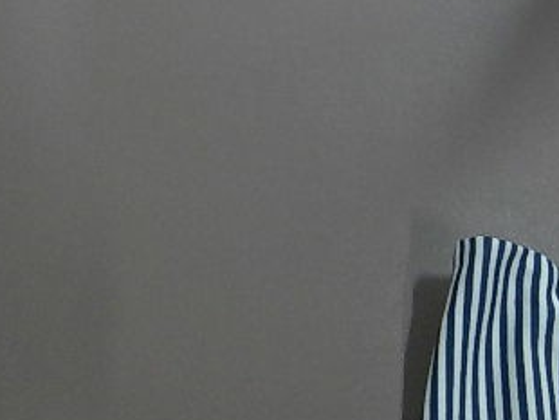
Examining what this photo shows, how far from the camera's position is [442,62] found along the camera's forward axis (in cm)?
41.2

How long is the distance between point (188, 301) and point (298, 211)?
0.209 feet

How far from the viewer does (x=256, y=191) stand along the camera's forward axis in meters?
0.367

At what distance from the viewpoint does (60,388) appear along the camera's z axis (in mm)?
318

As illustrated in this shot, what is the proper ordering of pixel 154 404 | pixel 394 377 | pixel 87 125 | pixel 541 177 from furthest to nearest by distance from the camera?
pixel 541 177 → pixel 87 125 → pixel 394 377 → pixel 154 404

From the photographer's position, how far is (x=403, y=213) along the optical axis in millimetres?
375

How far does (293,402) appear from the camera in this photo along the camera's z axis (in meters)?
0.331

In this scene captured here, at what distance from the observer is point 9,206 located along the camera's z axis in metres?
0.345

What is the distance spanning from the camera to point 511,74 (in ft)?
1.364

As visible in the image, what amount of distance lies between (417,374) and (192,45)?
180 millimetres

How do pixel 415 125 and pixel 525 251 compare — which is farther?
pixel 415 125

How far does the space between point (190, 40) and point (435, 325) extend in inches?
6.75

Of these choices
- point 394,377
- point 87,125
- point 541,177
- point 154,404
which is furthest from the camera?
point 541,177

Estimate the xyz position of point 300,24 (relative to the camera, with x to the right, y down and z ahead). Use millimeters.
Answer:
(10, -89, 408)

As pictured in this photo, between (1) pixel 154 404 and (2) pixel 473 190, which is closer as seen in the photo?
(1) pixel 154 404

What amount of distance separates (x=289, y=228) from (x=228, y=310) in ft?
0.153

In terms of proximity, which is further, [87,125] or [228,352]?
[87,125]

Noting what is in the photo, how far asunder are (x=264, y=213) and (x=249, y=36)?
9.2 centimetres

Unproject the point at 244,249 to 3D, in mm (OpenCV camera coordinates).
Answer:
(-15, 17, 355)

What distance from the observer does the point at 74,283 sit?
336mm

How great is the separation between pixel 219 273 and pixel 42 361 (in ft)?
0.261

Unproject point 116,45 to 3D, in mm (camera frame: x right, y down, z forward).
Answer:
(-75, -76, 386)

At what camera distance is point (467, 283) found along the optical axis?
0.358 meters
